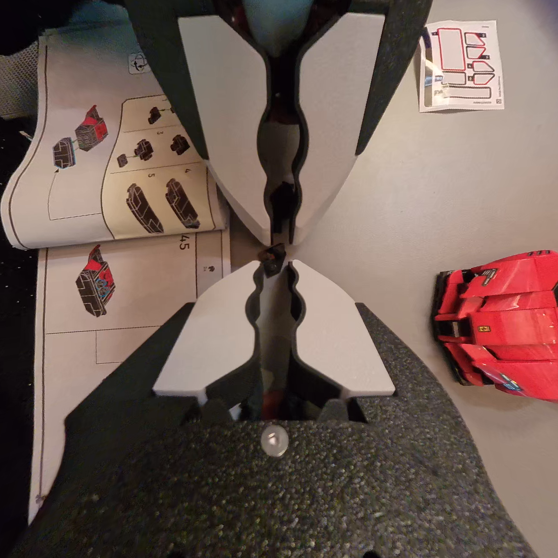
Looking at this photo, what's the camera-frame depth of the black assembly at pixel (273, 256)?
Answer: 14.5 centimeters.
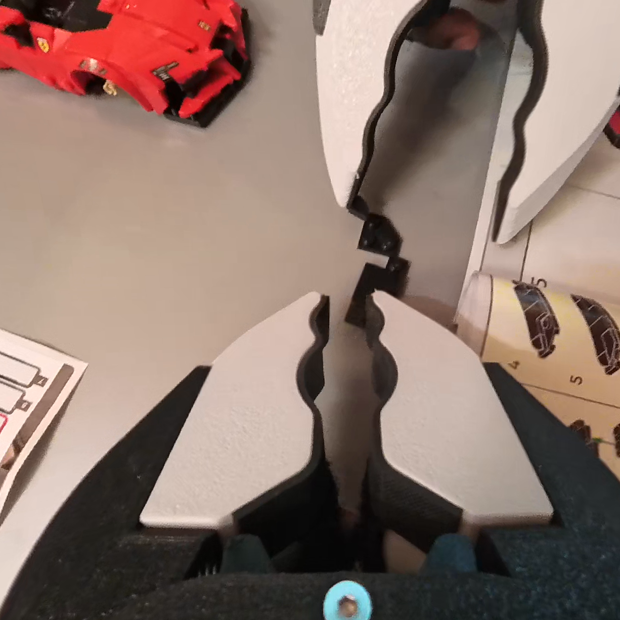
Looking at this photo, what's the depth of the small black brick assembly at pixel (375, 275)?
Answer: 15.7 centimeters.
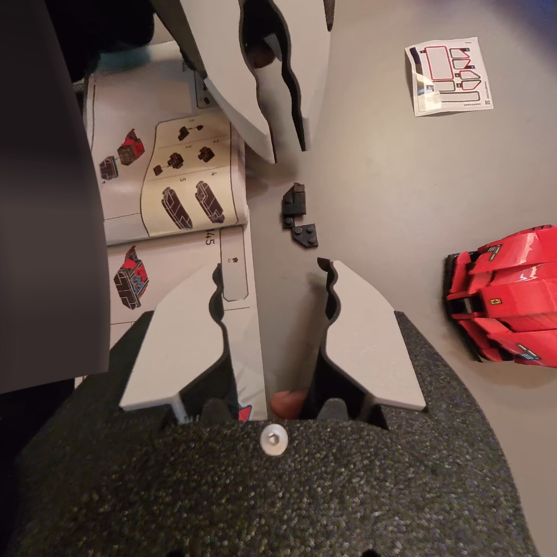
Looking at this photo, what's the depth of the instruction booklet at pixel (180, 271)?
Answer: 16.3 centimeters.
